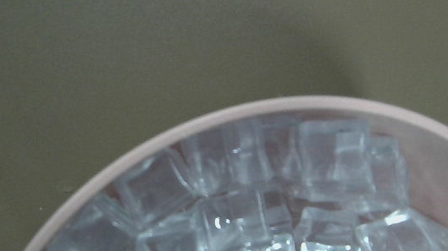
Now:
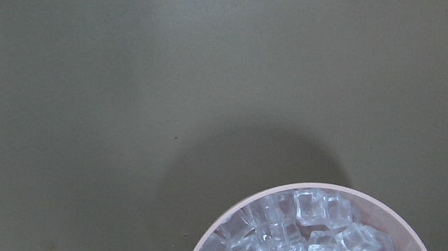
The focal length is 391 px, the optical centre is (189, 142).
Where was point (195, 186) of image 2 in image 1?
[93, 102]
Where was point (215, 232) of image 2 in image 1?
[101, 199]
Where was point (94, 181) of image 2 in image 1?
out of view
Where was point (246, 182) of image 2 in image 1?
[193, 109]
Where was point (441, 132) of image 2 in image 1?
out of view
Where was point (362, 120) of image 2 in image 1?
[409, 25]
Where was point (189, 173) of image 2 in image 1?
[84, 75]
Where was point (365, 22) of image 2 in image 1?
out of view
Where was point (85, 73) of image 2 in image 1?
out of view
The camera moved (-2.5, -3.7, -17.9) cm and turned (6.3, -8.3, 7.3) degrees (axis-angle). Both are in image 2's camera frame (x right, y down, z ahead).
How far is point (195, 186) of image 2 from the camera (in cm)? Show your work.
Match in image 1: (93, 102)
Lens distortion: small
Without the rotation = (93, 102) rotated by (-6.3, 8.3, -7.3) degrees = (150, 154)
Disparity in x = 150 - 195 = -45 px
Pixels from centre = 150 - 189 = -39 px
Depth = (focal length * move right - pixels from centre * move ahead) / disparity = (391 * (-2.5) - (-39) * (-17.9)) / (-45) = (-977.5 - 698.1) / (-45) = -1675.6 / (-45) = 37.2 cm
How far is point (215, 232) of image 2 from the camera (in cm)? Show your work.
Match in image 1: (101, 199)
Lens distortion: small
Without the rotation = (101, 199) rotated by (-6.3, 8.3, -7.3) degrees = (168, 249)
Disparity in x = 168 - 215 = -47 px
Pixels from centre = 168 - 189 = -21 px
Depth = (focal length * move right - pixels from centre * move ahead) / disparity = (391 * (-2.5) - (-21) * (-17.9)) / (-47) = (-977.5 - 375.9) / (-47) = -1353.4 / (-47) = 28.8 cm
